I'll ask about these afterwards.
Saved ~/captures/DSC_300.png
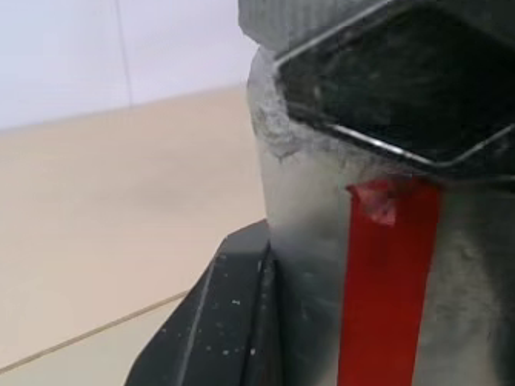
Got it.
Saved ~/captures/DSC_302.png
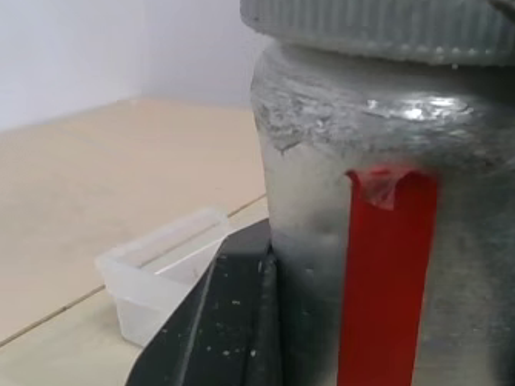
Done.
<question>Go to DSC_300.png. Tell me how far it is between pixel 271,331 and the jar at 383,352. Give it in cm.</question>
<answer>1.4</answer>
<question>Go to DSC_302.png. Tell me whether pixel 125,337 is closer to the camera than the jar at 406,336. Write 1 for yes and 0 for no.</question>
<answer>0</answer>
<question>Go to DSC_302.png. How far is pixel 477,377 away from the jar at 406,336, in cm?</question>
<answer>1.2</answer>
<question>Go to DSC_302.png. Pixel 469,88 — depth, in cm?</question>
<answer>5.8</answer>
